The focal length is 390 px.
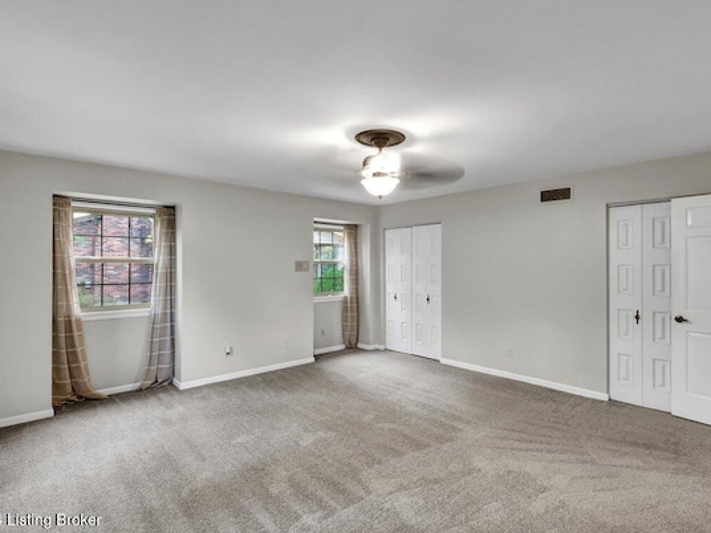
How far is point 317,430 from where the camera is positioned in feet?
11.6

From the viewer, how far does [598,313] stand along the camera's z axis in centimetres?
414

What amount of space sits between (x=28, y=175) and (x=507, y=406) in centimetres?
527

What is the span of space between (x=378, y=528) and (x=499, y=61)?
2635 mm

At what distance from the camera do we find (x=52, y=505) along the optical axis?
255 centimetres

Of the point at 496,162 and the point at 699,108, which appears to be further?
the point at 496,162

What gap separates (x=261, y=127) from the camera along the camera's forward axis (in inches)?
119

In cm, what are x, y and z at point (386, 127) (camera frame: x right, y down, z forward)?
(25, -106, 294)

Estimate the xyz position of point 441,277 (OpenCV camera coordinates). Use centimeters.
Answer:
(132, 17, 585)

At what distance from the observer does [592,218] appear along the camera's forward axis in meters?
4.18

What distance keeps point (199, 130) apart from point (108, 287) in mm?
2648

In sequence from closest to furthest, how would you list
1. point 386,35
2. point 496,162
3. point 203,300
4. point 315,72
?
point 386,35, point 315,72, point 496,162, point 203,300

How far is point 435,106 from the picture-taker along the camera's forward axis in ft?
8.36

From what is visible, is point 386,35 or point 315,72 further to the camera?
point 315,72

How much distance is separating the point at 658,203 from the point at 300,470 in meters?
4.21

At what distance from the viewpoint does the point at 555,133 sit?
9.88 ft

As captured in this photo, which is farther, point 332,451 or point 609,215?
point 609,215

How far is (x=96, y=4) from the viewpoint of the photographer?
162 cm

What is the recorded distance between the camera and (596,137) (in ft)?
10.2

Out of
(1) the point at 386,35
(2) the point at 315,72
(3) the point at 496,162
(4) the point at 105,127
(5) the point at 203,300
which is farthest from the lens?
(5) the point at 203,300

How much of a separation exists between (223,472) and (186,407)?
155 centimetres

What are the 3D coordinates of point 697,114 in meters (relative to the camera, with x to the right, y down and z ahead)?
(2.42, -1.08, 2.59)

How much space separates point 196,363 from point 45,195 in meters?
2.38
